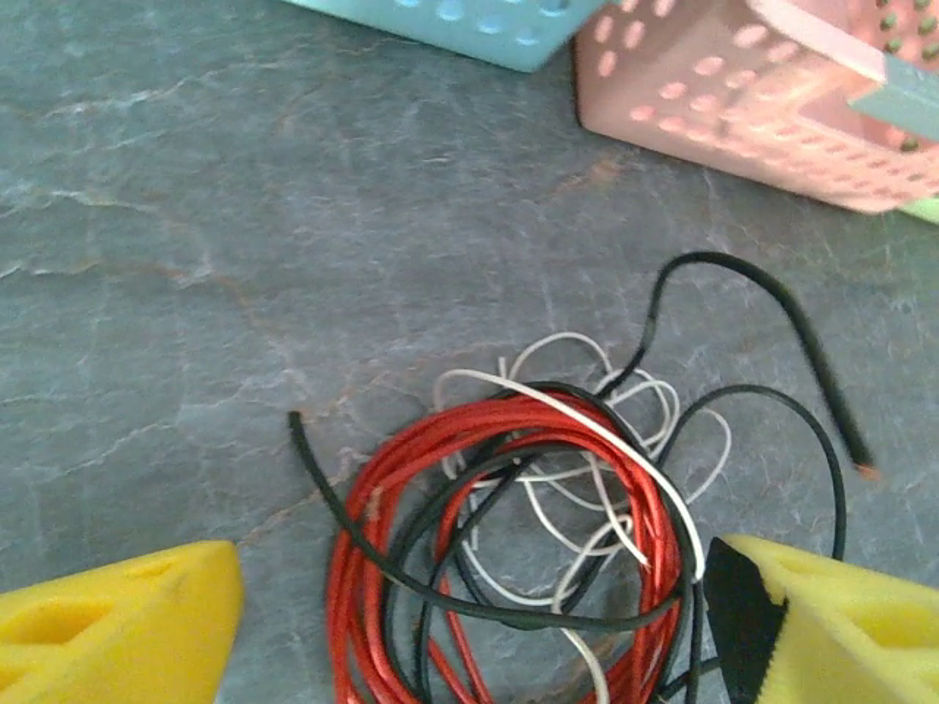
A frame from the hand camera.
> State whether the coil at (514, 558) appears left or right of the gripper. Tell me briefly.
For alignment with the coil at (514, 558), the direction of travel is right.
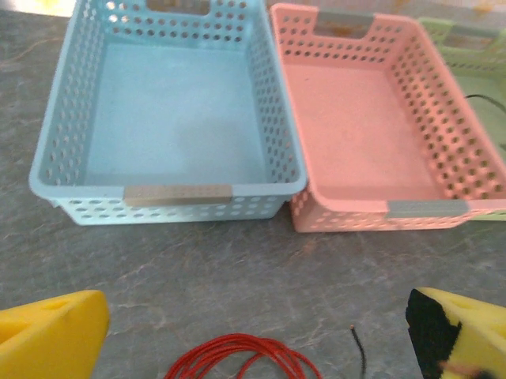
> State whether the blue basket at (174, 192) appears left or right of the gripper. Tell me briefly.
For alignment with the blue basket at (174, 192), the direction of travel is left.
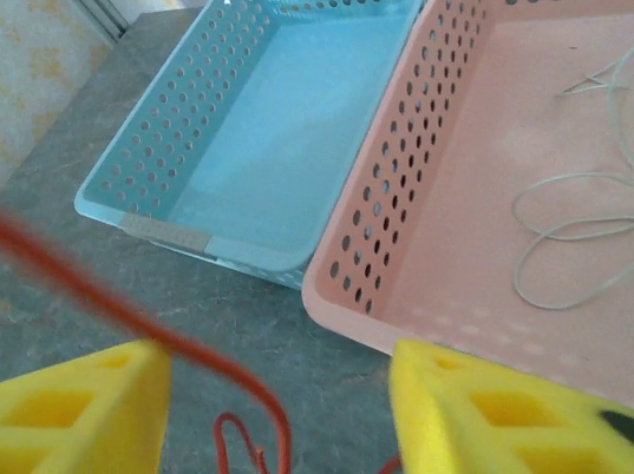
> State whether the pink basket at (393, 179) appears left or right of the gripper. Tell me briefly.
For alignment with the pink basket at (393, 179), the direction of travel is right.
